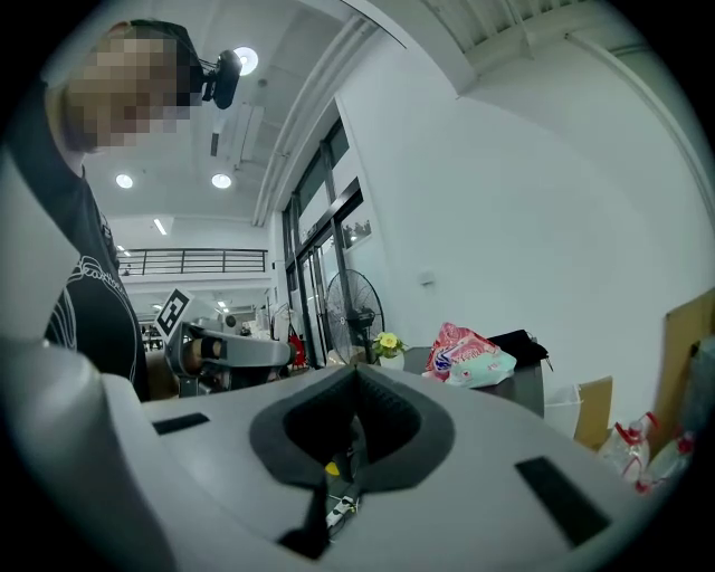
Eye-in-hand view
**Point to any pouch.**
458,348

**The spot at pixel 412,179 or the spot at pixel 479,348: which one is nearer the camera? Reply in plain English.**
Out of the spot at pixel 412,179 and the spot at pixel 479,348, closest to the camera is the spot at pixel 479,348.

